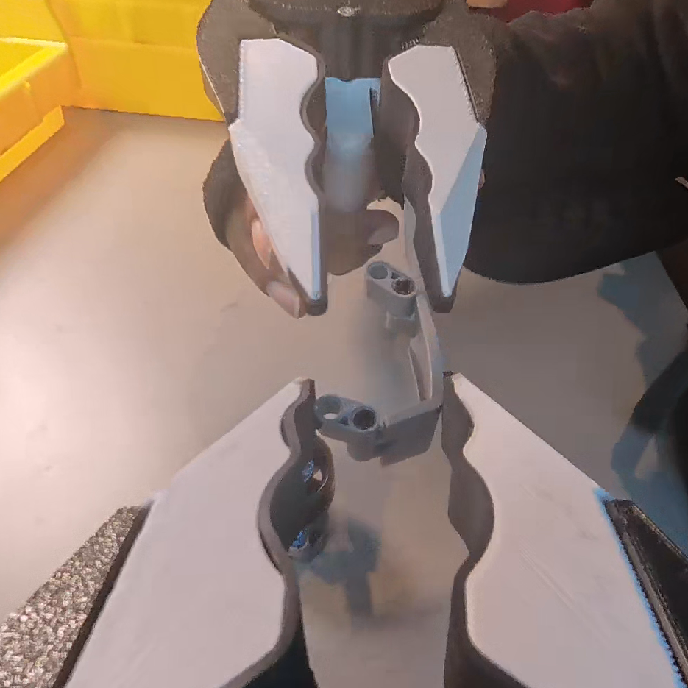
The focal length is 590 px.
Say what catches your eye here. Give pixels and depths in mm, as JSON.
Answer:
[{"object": "curved grey panel", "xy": [420, 351], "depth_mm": 152}]

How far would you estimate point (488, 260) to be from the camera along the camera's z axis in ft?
1.158

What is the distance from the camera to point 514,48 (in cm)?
35.0

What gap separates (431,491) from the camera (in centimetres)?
23.6

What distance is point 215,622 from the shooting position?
0.234 ft

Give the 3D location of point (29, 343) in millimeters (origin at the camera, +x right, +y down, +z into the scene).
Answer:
(-150, 5, 306)

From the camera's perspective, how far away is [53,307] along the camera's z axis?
1.075 ft

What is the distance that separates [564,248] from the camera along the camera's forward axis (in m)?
0.349

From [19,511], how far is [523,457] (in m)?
0.207

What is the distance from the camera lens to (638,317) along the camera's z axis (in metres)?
0.323

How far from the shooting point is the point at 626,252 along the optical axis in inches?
14.35

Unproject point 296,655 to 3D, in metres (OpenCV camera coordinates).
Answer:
(-0.005, 0.038, 0.066)
